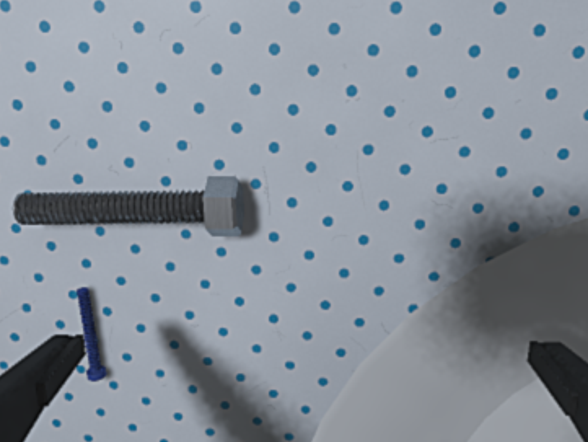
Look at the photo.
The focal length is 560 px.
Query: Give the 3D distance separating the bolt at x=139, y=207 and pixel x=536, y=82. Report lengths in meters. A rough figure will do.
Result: 0.12 m
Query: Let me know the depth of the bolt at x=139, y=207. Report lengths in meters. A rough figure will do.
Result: 0.16 m
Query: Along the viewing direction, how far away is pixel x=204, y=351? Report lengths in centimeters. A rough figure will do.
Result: 18 cm
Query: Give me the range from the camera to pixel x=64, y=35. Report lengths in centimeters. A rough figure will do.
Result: 16 cm
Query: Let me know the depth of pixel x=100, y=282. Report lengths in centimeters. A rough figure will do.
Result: 18 cm
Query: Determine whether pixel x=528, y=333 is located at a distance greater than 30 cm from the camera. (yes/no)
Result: no
